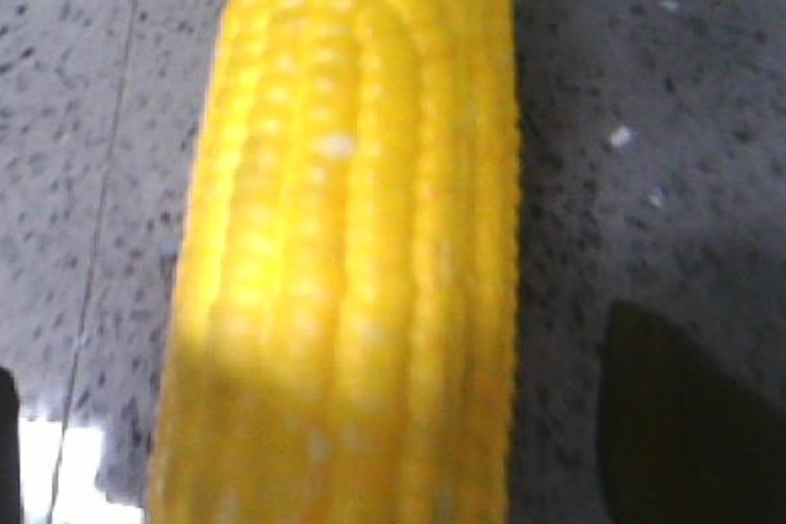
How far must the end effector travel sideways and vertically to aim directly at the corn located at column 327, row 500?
0.1 cm right; 1.0 cm down
